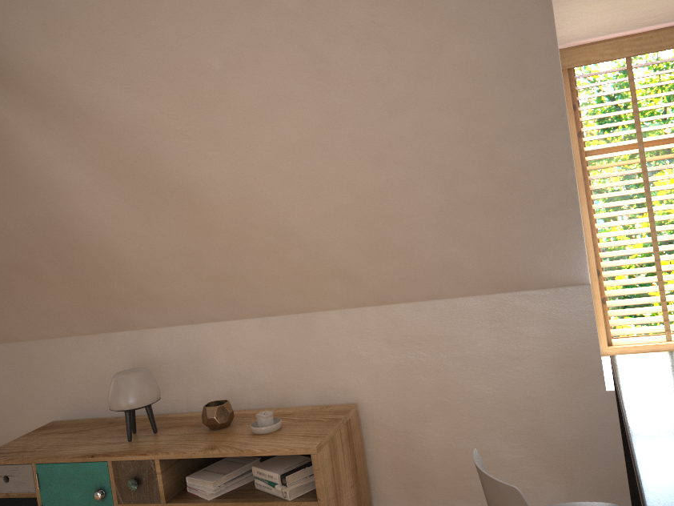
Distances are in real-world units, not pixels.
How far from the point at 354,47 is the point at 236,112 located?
1.62 ft

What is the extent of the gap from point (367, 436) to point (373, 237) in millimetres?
1080

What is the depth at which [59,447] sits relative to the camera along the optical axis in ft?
11.2

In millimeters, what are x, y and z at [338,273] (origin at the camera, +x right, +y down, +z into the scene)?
(5, 89, 3134)

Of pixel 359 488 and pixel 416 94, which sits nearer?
pixel 416 94

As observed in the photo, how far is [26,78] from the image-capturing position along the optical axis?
7.56 ft

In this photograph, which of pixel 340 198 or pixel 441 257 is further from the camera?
pixel 441 257

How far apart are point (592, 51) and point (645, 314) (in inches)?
52.9

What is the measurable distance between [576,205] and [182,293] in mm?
1845

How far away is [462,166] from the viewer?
2.48 meters

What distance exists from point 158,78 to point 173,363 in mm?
1873

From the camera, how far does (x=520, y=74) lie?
211 centimetres

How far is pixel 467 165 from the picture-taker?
97.2 inches

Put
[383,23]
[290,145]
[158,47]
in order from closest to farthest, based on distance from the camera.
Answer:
[383,23]
[158,47]
[290,145]

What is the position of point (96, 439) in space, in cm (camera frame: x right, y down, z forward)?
(-115, 89, 345)

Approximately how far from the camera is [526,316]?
3.13 metres

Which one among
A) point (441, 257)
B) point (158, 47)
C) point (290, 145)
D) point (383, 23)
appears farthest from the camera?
point (441, 257)

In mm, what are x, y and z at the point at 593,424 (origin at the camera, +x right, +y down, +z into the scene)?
(1105, 737, 3092)

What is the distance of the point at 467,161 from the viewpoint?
2454 millimetres

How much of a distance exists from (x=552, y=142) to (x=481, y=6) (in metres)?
0.61

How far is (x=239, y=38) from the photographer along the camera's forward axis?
82.2 inches

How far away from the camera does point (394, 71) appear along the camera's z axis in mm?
2143

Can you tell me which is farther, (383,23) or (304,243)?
(304,243)
